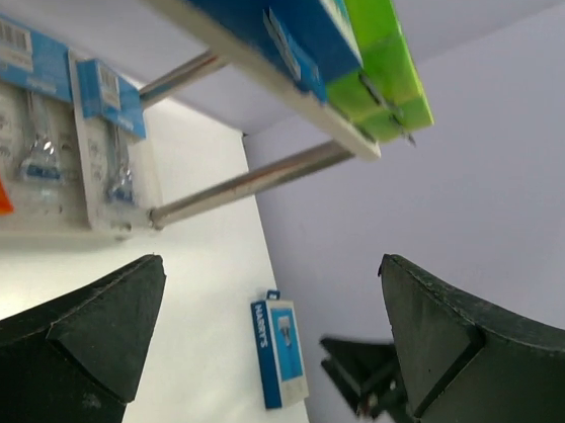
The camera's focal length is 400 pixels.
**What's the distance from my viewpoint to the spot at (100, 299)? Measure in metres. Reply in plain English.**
Relative to the camera, the spot at (100, 299) sits at a depth of 0.10 metres.

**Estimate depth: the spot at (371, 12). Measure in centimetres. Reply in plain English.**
The z-distance from the camera to the spot at (371, 12) is 20 centimetres.

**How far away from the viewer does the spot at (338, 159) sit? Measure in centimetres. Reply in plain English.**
The distance from the camera to the spot at (338, 159) is 39 centimetres.

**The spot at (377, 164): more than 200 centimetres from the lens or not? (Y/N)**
N.

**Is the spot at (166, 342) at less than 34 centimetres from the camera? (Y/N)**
N.

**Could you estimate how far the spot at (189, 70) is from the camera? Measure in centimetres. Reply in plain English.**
The spot at (189, 70) lies at roughly 47 centimetres from the camera.

